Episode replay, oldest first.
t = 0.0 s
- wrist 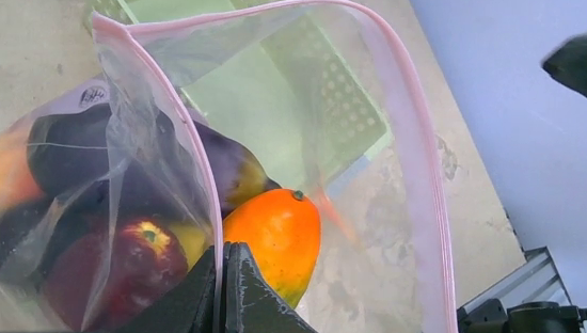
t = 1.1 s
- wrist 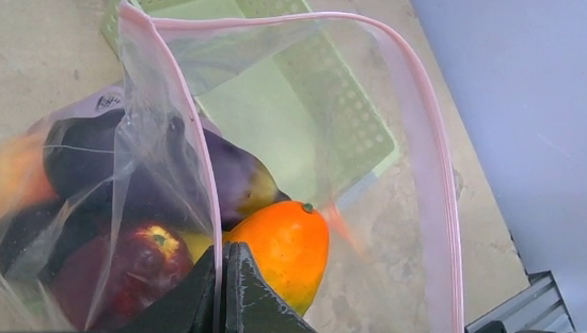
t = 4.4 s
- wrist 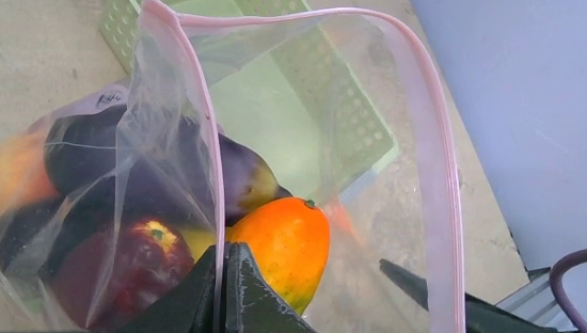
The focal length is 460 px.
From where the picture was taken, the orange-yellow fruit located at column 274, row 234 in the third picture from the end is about 22.6 cm away.
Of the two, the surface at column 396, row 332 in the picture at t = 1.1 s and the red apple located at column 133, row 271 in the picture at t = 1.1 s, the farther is the surface at column 396, row 332 in the picture at t = 1.1 s.
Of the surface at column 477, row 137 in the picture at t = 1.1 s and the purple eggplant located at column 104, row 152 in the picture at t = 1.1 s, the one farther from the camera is the surface at column 477, row 137 in the picture at t = 1.1 s.
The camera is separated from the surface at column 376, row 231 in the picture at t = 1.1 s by 58.2 cm.
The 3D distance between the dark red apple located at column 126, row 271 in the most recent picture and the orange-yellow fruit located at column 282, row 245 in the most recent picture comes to 7.6 cm.
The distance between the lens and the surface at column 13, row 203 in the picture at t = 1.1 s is 25.8 cm.
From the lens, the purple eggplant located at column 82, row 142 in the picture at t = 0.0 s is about 23.3 cm away.
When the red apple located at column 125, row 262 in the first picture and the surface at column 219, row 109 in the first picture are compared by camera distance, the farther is the surface at column 219, row 109 in the first picture.
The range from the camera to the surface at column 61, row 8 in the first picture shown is 42.3 cm.
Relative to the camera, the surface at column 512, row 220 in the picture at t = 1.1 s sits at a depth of 83.1 cm.
